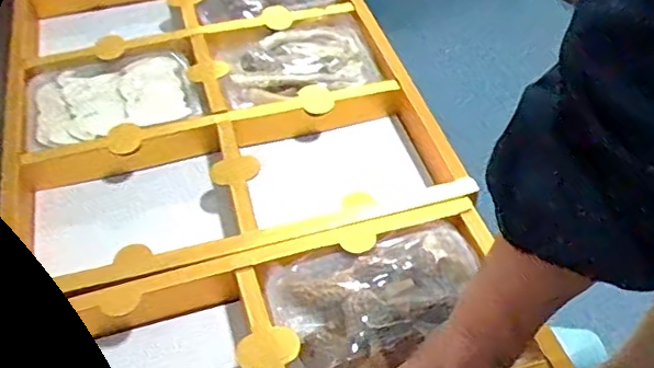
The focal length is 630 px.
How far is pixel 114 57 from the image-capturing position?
659mm

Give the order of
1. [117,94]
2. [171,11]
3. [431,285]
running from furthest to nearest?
1. [171,11]
2. [117,94]
3. [431,285]

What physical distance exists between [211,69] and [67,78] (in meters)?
0.145

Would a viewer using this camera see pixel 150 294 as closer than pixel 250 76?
Yes

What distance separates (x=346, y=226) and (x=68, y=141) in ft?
0.927

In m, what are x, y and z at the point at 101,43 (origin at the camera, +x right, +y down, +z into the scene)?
(-0.236, -0.148, 0.658)

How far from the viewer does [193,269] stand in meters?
0.483

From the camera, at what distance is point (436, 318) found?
44.7cm

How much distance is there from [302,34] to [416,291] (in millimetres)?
346

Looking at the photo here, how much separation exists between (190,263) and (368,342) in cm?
15.2

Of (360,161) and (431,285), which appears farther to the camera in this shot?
(360,161)

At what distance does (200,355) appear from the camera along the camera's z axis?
1.567 ft

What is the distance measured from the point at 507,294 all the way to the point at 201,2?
53.4 centimetres

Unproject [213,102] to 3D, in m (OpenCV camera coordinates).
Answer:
(-0.113, -0.081, 0.627)

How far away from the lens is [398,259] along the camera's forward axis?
48.9cm

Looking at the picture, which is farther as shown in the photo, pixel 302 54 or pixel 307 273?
pixel 302 54

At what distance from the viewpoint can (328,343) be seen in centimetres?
44.5

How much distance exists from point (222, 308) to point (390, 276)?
136 mm

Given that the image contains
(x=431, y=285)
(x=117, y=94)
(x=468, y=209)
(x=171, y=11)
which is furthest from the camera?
(x=171, y=11)

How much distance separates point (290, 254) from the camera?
1.614 feet

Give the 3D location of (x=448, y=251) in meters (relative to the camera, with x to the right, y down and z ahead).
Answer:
(0.095, 0.053, 0.493)

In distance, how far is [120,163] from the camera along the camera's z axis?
584 millimetres

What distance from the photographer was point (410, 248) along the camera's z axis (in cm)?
49.6
